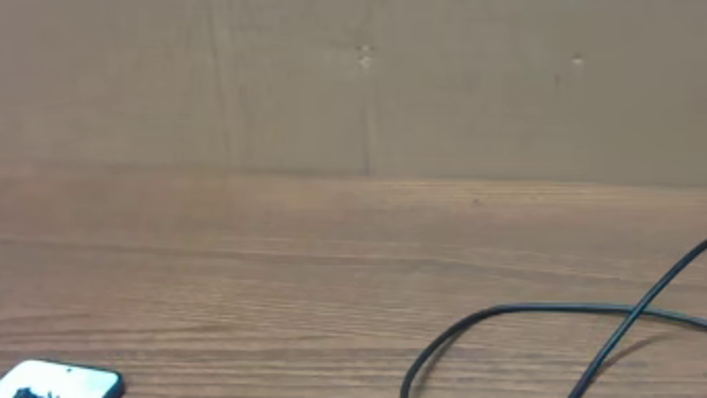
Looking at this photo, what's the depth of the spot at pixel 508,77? about 58.6 centimetres
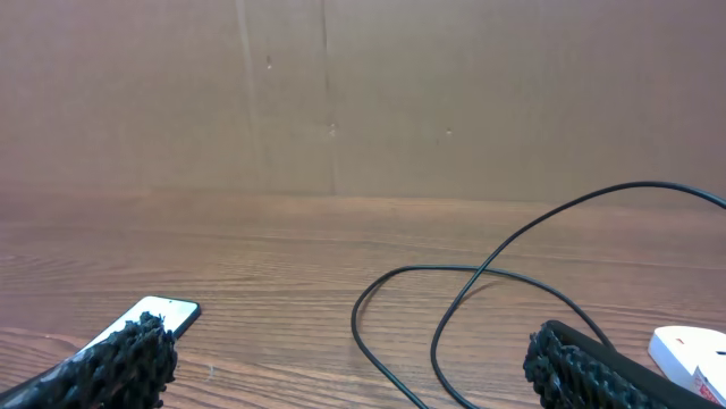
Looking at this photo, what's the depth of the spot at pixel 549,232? about 49.7 centimetres
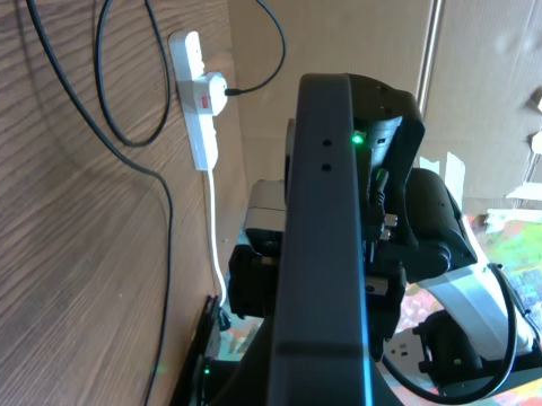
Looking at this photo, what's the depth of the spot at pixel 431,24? about 75.1 centimetres
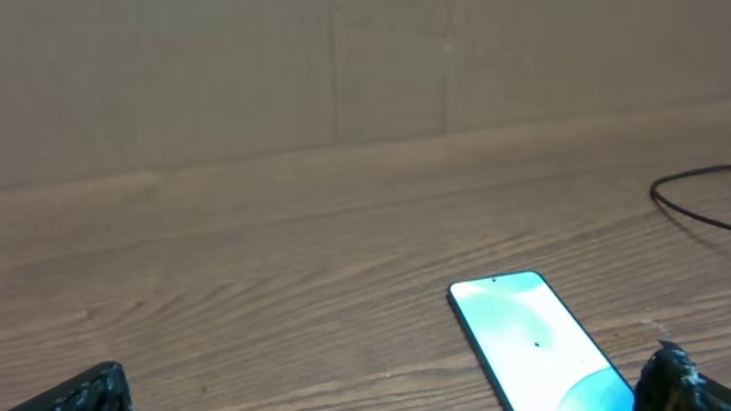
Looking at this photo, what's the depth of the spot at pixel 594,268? about 39.9 centimetres
